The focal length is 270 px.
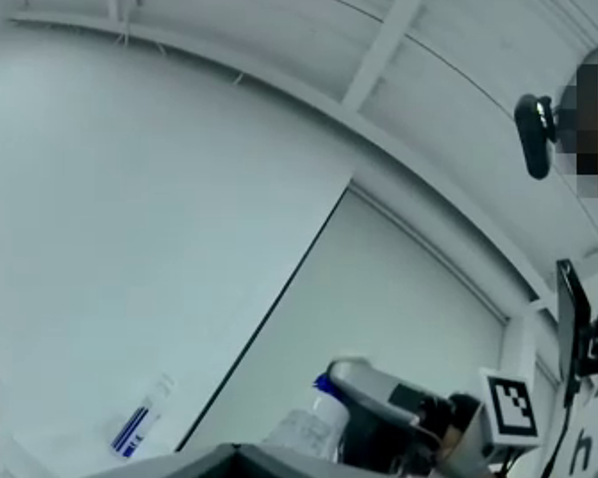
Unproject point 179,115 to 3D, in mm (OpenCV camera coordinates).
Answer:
(-648, -750, 1465)

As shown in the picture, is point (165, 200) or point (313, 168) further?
point (313, 168)

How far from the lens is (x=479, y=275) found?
178.3 cm

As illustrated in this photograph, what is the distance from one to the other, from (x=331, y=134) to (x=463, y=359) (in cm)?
161.6

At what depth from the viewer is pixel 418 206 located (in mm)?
1724

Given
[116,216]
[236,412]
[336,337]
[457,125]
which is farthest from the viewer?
[457,125]

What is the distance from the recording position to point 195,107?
154.7 centimetres

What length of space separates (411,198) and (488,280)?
0.799 metres

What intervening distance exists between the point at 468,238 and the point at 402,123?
837 mm

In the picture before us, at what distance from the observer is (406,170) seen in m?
1.826

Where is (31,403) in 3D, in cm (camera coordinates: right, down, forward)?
(-82.9, 47.4, 47.1)

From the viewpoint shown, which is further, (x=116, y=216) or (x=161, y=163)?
(x=161, y=163)

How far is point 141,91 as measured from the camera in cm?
151.3

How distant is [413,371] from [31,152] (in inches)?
90.62

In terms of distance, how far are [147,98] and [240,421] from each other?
1849 mm

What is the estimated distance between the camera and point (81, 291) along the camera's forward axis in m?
0.746

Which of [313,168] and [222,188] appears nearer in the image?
[222,188]

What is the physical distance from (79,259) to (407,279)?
1676 mm

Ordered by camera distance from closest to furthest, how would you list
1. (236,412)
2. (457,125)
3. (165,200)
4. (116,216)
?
(236,412) < (116,216) < (165,200) < (457,125)

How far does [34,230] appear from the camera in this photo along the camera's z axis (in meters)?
0.796

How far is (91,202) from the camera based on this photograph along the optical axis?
0.961 meters

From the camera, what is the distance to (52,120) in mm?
1167

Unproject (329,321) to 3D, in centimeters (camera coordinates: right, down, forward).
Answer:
(15.2, 38.3, 124.5)
